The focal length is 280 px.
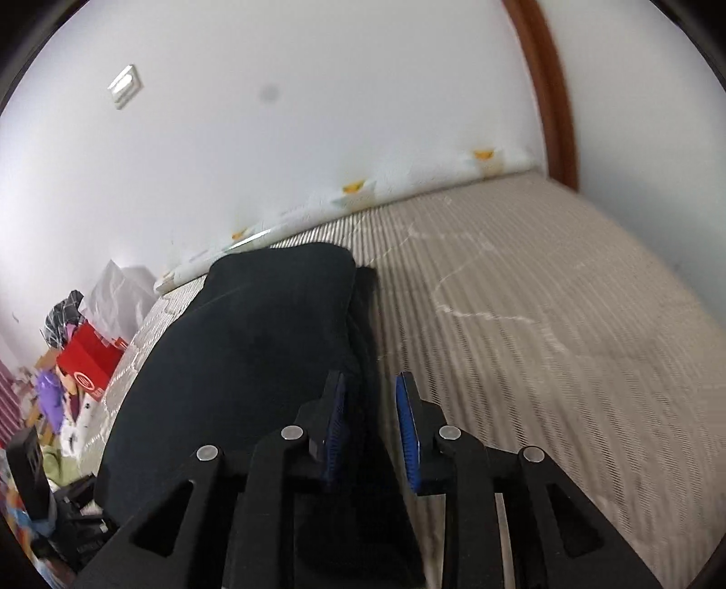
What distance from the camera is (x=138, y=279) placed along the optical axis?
0.575 metres

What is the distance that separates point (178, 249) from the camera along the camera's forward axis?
0.567 metres

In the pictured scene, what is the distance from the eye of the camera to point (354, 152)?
472 millimetres

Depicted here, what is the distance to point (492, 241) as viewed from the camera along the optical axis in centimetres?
30.6

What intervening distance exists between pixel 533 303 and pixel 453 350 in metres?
0.087

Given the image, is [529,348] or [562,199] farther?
[562,199]

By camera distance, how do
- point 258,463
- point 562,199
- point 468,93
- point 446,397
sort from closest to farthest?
point 258,463 < point 446,397 < point 562,199 < point 468,93

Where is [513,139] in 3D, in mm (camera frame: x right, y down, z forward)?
(300, -348, 447)

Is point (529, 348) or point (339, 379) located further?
point (529, 348)

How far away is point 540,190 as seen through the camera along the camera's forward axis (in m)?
0.365

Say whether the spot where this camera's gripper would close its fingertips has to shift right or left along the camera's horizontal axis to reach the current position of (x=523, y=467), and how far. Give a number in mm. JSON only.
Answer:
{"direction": "right", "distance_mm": 42}

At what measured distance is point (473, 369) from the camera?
20.0cm

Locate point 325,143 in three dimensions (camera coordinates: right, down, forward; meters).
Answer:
(-0.079, -0.309, 0.460)

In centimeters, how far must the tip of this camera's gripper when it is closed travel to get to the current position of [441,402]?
8.4

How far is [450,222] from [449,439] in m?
0.344

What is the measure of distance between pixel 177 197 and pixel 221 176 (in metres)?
0.127

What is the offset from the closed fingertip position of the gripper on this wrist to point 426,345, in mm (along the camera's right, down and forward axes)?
(48, -6, 101)

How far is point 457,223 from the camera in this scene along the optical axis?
36.1cm

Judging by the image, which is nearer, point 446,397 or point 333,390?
point 333,390

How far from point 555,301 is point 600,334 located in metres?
0.054

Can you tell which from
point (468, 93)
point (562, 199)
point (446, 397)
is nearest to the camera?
point (446, 397)

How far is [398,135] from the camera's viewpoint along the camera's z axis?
1.489ft

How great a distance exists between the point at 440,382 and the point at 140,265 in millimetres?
792

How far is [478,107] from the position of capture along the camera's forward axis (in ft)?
1.361

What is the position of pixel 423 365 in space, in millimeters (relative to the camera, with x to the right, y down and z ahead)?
(44, 45, 218)

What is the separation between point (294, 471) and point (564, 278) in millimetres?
277

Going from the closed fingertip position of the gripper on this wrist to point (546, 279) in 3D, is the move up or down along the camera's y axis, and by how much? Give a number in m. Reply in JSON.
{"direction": "up", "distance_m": 0.065}
